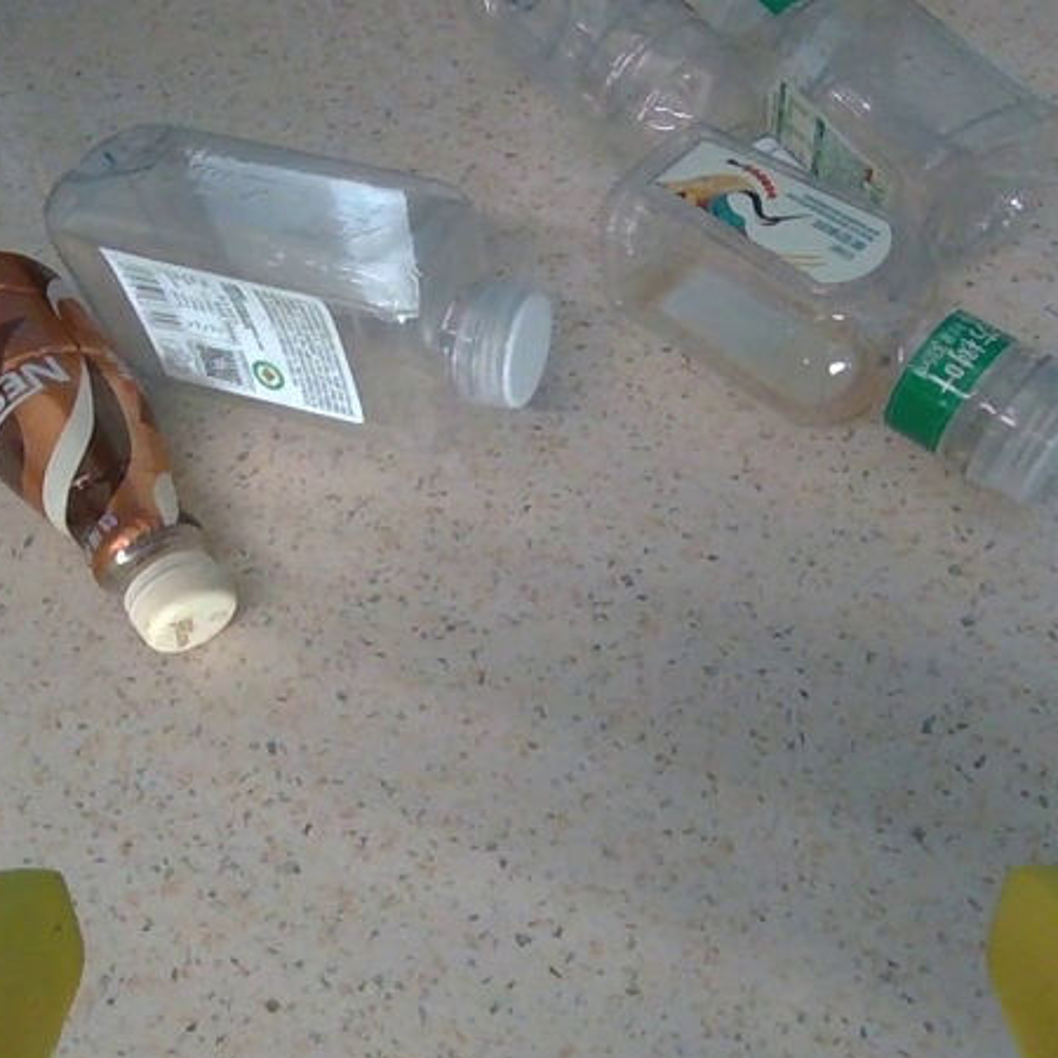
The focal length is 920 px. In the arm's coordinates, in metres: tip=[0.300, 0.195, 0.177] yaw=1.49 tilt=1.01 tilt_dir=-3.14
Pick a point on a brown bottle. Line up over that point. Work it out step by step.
Brown bottle: pixel (55, 424)
Spot straight below the gripper: (615, 1044)
Offset right in the picture ~ -0.168 m
Offset up in the picture ~ 0.177 m
Picture right, in the arm's axes = (cos(yaw), sin(yaw)) = (cos(1.49), sin(1.49)) = (0.081, 0.997)
Picture up, in the arm's axes = (-sin(yaw), cos(yaw)) = (-0.997, 0.081)
Move = offset right * picture right + offset up * picture up = -0.168 * (0.081, 0.997) + 0.177 * (-0.997, 0.081) = (-0.190, -0.153) m
Goal = tip + move = (0.300, 0.195) + (-0.190, -0.153) = (0.110, 0.042) m
Length of the move = sqrt((-0.190)**2 + (-0.153)**2) = 0.244 m
Lined up already (within 0.02 m)? 0.244 >= 0.02, so no
